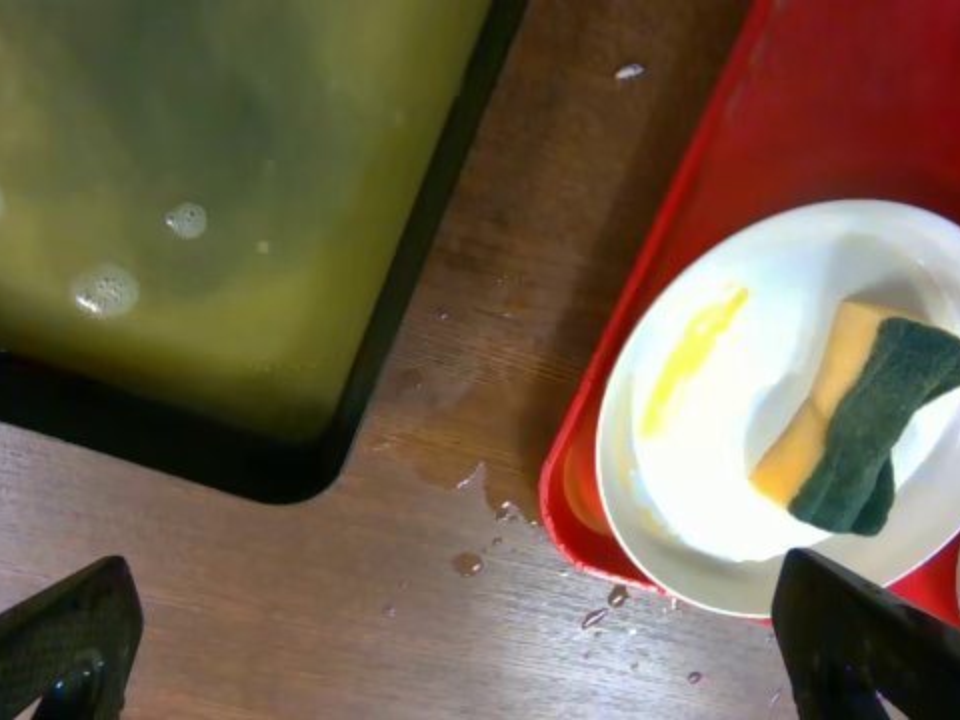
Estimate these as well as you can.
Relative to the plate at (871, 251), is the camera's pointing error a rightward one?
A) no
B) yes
A
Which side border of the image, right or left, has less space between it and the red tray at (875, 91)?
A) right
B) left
A
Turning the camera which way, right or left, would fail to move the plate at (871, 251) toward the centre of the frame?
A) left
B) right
A
